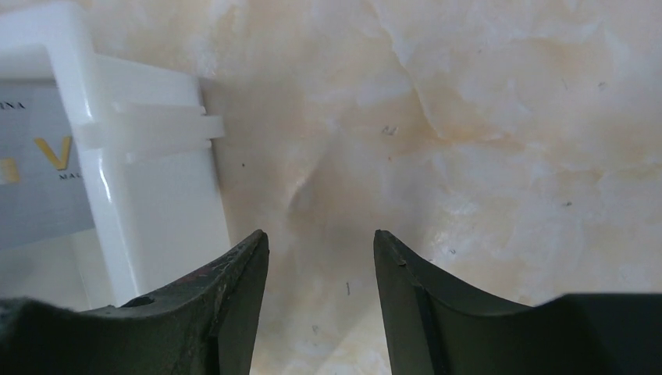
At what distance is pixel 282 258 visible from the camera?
7.03 inches

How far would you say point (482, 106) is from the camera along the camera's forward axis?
0.485 ft

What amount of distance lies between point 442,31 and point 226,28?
0.322 feet

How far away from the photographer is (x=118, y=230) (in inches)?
3.95

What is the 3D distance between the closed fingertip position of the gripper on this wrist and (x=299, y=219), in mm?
27

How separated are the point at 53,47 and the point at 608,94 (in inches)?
7.76

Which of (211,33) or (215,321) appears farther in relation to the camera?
(211,33)

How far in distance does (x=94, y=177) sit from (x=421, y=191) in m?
0.128

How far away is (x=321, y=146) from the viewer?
0.534ft

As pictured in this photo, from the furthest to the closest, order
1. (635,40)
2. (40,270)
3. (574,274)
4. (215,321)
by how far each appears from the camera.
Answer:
(40,270) > (574,274) > (635,40) > (215,321)

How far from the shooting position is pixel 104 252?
10.3 cm

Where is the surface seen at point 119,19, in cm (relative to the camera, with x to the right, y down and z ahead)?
(-10.4, -8.4, 16.4)

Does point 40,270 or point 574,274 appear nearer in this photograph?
point 574,274

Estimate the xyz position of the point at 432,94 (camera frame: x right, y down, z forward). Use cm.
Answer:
(4.5, -4.2, 15.0)

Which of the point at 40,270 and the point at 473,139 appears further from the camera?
the point at 40,270

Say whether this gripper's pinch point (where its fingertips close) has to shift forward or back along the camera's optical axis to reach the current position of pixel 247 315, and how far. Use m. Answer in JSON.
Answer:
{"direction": "back", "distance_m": 0.039}

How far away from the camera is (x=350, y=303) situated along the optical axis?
0.178m

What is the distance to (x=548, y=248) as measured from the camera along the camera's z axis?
15.6 centimetres

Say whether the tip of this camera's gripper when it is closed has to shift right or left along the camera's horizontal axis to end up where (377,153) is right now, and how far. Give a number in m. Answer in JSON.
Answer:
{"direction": "right", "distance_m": 0.026}

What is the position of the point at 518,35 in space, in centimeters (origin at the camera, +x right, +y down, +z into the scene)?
(7.8, -6.4, 13.9)

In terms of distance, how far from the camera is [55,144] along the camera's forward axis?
0.120 metres

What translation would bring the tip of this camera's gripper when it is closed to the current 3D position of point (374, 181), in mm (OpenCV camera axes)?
(25, -24, 14)

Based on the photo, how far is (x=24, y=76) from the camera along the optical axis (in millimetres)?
112

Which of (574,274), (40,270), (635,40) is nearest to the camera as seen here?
(635,40)

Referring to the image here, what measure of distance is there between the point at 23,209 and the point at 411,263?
5.28 inches

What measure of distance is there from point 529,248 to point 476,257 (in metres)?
0.024

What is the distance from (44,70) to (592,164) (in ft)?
0.699
